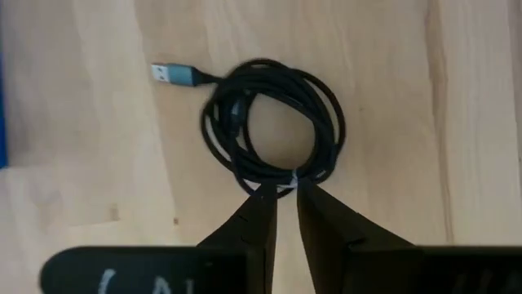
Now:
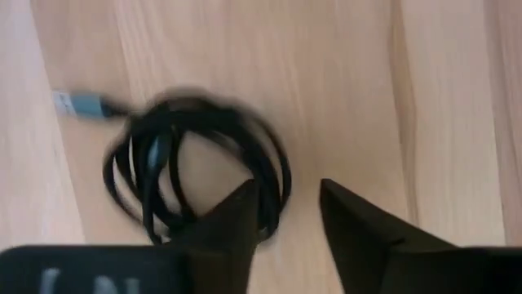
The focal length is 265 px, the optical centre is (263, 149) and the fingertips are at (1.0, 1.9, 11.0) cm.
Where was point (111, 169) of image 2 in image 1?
[204, 125]
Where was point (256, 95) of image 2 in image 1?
[315, 65]
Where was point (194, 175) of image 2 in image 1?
[262, 128]
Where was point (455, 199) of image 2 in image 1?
[478, 154]
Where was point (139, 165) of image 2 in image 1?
[224, 121]
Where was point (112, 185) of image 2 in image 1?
[205, 136]
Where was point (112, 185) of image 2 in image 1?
[206, 136]
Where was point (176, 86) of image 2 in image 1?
[250, 60]
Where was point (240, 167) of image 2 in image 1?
[302, 120]
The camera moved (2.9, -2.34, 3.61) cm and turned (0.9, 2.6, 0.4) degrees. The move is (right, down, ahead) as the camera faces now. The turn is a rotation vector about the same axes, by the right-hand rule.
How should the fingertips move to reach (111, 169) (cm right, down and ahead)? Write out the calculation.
In image 1: (204, 125)
Lens distortion: small
Without the rotation = (204, 125) rotated by (-0.9, -2.6, -0.4) degrees = (191, 129)
Parallax in x = 191 − 111 = 80 px
Pixels from centre = 191 − 263 = -72 px
Depth = (focal length × move right − pixels from centre × move ahead) / parallax = (265 × 2.9 − (-72) × 3.61) / 80 = (768.5 − (-259.92)) / 80 = 1028.42 / 80 = 12.9 cm
Right of the camera = (x − centre x) × depth / focal length = (111 − 263) × 12.9 / 265 = -7.4 cm
Down from the camera = (y − centre y) × depth / focal length = (169 − 149) × 12.9 / 265 = 1.0 cm
Offset = (right, down, depth) − fingertips = (-7.4, 1.0, 12.9) − (1.0, 1.9, 11.0) = (-8.4, -0.9, 1.9) cm
Would closing now pinch that exact spot? no
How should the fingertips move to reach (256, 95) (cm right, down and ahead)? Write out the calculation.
In image 1: (315, 65)
Lens distortion: small
Without the rotation = (315, 65) rotated by (-0.9, -2.6, -0.4) degrees = (302, 70)
Parallax in x = 302 − 256 = 46 px
Pixels from centre = 302 − 263 = 39 px
Depth = (focal length × move right − pixels from centre × move ahead) / parallax = (265 × 2.9 − 39 × 3.61) / 46 = (768.5 − 140.79) / 46 = 627.71 / 46 = 13.6 cm
Right of the camera = (x − centre x) × depth / focal length = (256 − 263) × 13.6 / 265 = -0.4 cm
Down from the camera = (y − centre y) × depth / focal length = (95 − 149) × 13.6 / 265 = -2.8 cm
Offset = (right, down, depth) − fingertips = (-0.4, -2.8, 13.6) − (1.0, 1.9, 11.0) = (-1.4, -4.7, 2.6) cm
Would closing now pinch that exact spot? no
